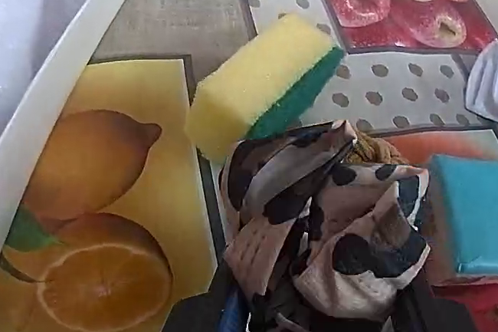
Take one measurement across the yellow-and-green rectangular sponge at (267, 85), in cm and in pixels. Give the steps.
True span: about 6.9 cm
Edge pixels: (195, 146), (329, 34)
Span in pixels = sqrt((329 - 195)^2 + (146 - 34)^2) = 175 px
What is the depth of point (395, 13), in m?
0.282
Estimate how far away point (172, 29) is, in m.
0.229
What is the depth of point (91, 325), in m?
0.140
